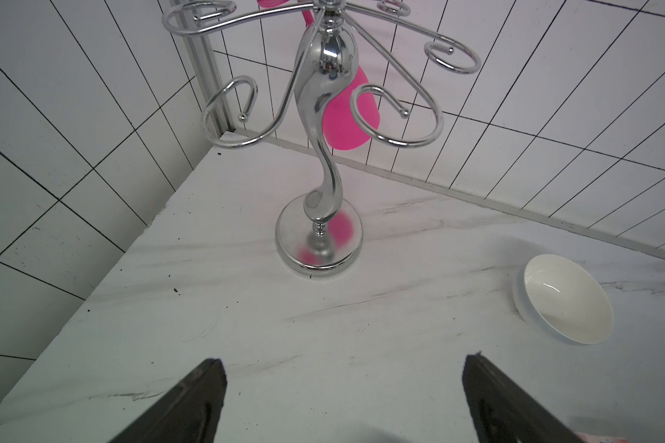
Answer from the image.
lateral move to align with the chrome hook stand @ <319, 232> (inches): left: 1.0
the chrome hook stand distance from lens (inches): 15.8
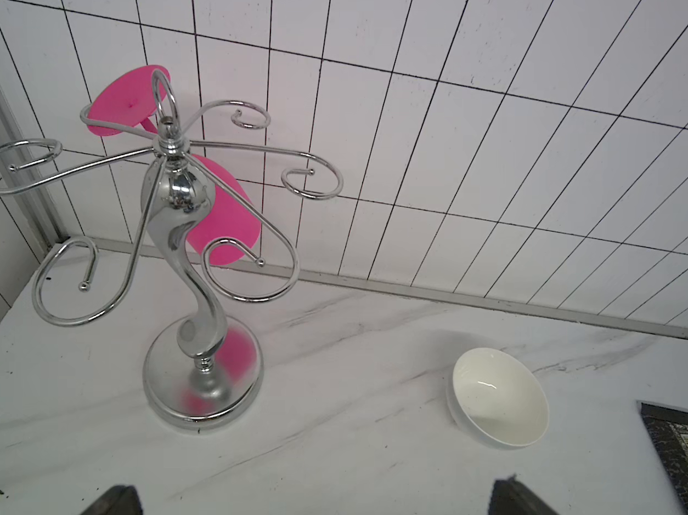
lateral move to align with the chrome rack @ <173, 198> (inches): left: 3.5
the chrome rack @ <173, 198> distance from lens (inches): 10.2
